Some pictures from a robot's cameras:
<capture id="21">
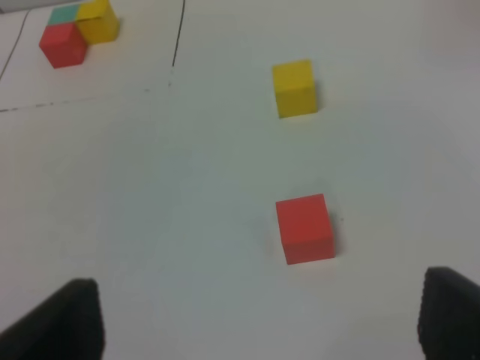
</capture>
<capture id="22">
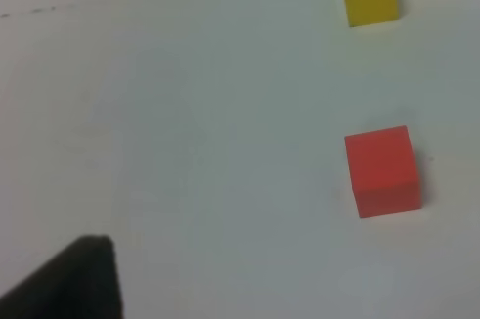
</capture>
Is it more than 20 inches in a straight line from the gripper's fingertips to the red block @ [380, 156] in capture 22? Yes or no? No
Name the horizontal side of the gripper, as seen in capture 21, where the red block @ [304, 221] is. Right
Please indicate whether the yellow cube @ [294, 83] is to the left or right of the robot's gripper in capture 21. Right
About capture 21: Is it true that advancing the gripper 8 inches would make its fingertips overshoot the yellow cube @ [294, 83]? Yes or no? No
